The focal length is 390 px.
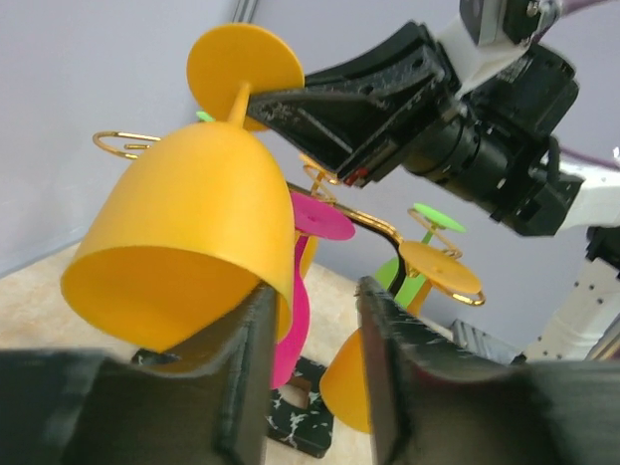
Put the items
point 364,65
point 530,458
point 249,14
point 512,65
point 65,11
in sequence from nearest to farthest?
point 530,458, point 364,65, point 512,65, point 65,11, point 249,14

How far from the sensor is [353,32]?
0.785m

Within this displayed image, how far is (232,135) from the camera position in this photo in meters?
0.167

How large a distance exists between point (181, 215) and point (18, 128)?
0.482m

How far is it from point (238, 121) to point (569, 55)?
0.752 metres

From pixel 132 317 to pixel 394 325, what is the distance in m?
0.116

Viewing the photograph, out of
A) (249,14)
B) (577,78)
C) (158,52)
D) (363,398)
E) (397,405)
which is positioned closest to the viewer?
(397,405)

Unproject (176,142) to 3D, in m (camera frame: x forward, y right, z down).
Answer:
(0.157, -0.053, -0.036)

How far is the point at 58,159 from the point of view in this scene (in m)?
0.559

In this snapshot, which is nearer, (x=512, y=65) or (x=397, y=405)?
(x=397, y=405)

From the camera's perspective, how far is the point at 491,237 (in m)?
0.858

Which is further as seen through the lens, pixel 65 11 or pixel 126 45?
pixel 126 45

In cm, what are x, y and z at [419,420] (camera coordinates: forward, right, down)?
(5.7, 1.6, 2.8)

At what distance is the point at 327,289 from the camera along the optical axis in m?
0.832

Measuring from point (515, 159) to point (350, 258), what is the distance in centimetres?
65.3

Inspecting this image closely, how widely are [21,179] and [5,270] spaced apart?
126 millimetres

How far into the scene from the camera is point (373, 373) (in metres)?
0.101

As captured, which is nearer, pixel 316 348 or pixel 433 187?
pixel 316 348

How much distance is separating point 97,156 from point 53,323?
0.279 meters

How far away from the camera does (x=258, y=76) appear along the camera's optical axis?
0.243 metres

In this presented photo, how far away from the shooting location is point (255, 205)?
0.478 ft

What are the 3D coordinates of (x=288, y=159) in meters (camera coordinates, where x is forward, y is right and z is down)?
(0.910, -0.051, -0.169)

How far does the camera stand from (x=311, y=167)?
0.495m
